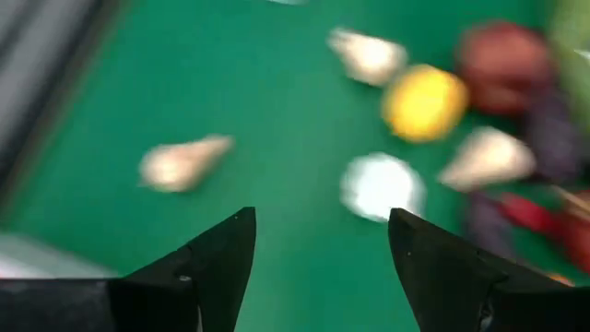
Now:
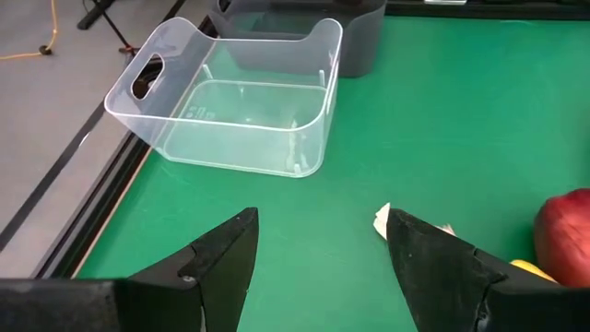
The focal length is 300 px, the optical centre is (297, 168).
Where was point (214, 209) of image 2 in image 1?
[199, 20]
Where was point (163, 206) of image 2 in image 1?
[153, 14]
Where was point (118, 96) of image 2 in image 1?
out of view
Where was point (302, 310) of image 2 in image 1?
[268, 99]
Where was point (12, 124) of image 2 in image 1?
out of view
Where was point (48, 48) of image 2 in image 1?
out of view
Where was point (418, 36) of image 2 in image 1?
out of view
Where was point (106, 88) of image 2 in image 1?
out of view
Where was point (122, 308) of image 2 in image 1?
on the gripper
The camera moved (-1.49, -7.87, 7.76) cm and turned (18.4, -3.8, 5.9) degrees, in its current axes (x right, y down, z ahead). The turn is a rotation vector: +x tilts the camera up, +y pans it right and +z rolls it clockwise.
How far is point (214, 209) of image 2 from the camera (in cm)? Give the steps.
Match in image 1: (199, 20)
Lens distortion: small
Without the rotation = (199, 20) rotated by (-18.4, 3.8, -5.9) degrees = (220, 136)
Shift in y = 136 − 209 = -73 px
Pixels from centre = 136 − 168 = -32 px
Depth = (focal length × move down − pixels from centre × move ahead) ÷ shift = (300 × (-7.87) − (-32) × 7.76) ÷ (-73) = (-2361 − (-248.32)) ÷ (-73) = -2112.68 ÷ (-73) = 28.9 cm
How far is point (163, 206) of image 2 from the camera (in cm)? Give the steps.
Match in image 1: (153, 14)
Lens distortion: small
Without the rotation = (153, 14) rotated by (-18.4, 3.8, -5.9) degrees = (180, 136)
Shift in y = 136 − 206 = -70 px
Pixels from centre = 136 − 168 = -32 px
Depth = (focal length × move down − pixels from centre × move ahead) ÷ shift = (300 × (-7.87) − (-32) × 7.76) ÷ (-70) = (-2361 − (-248.32)) ÷ (-70) = -2112.68 ÷ (-70) = 30.2 cm
